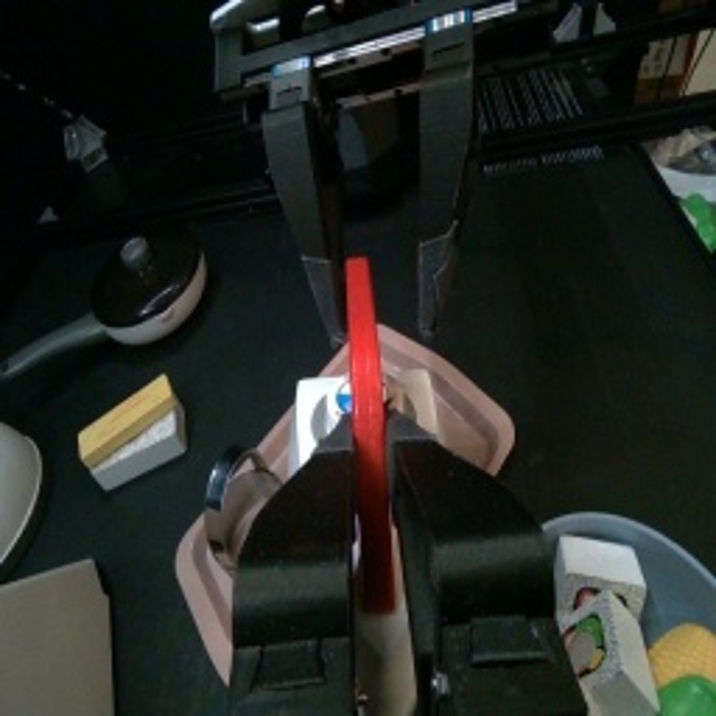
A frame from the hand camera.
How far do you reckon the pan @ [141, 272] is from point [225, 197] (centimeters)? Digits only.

14.9

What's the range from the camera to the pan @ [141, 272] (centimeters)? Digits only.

42.2

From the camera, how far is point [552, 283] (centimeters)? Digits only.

39.0

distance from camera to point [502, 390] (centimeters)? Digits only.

34.3

